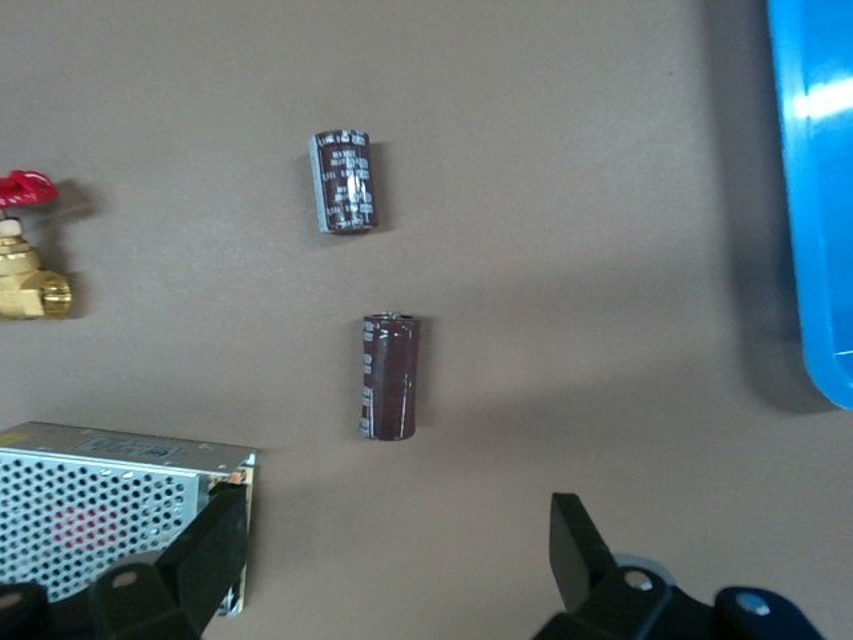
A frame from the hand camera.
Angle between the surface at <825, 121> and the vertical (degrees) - 90 degrees
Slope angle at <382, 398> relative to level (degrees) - 3 degrees
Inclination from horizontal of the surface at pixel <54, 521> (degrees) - 5 degrees
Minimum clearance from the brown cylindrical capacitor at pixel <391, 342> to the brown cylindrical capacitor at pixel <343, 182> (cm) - 4.1cm
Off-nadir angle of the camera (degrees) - 5 degrees
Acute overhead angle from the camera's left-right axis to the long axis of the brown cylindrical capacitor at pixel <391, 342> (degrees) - 87 degrees
